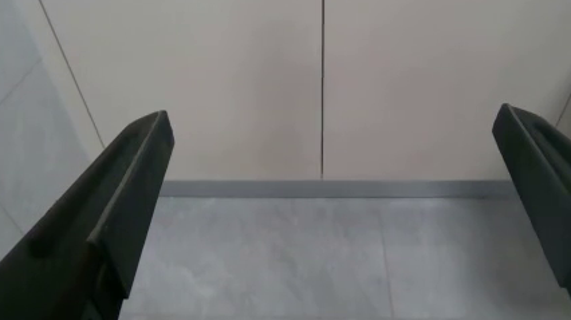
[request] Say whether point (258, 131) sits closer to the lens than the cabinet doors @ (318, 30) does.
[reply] No
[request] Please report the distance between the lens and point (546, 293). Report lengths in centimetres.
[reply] 81.1 centimetres
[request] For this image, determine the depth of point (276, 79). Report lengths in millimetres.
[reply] 719 millimetres
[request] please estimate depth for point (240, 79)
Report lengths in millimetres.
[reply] 722 millimetres
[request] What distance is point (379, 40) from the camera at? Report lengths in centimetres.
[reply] 65.8 centimetres
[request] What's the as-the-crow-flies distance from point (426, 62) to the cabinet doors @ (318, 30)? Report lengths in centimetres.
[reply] 18.3 centimetres
